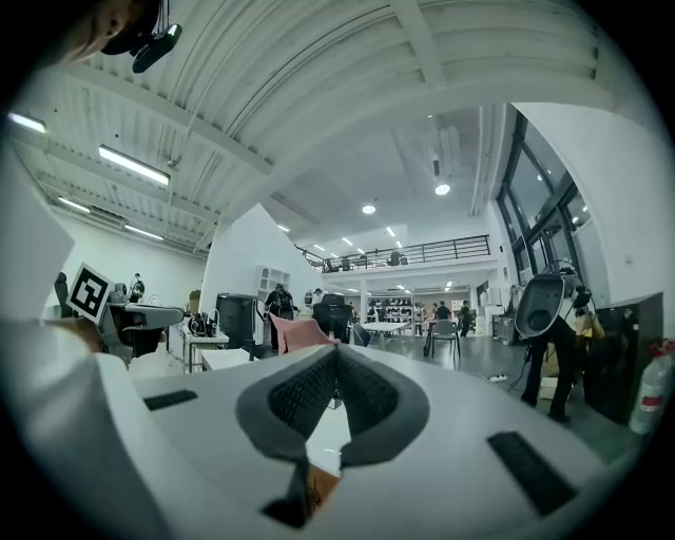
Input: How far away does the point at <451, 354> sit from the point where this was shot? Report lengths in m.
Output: Around 2.662 metres.
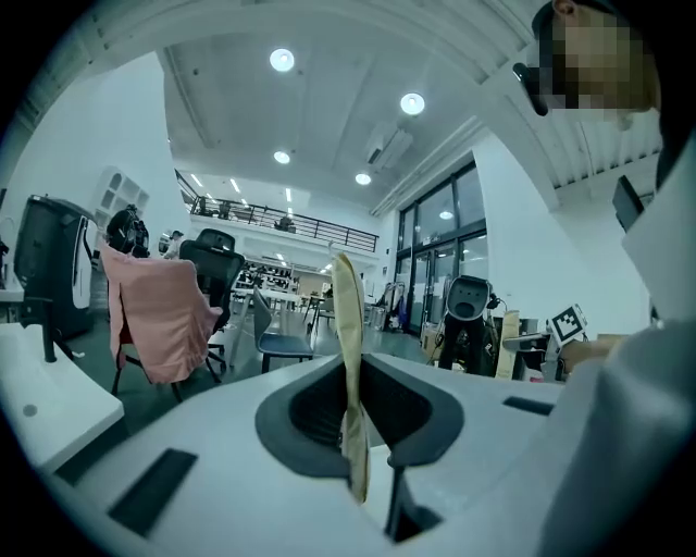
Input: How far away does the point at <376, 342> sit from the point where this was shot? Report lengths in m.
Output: Around 3.208 metres.
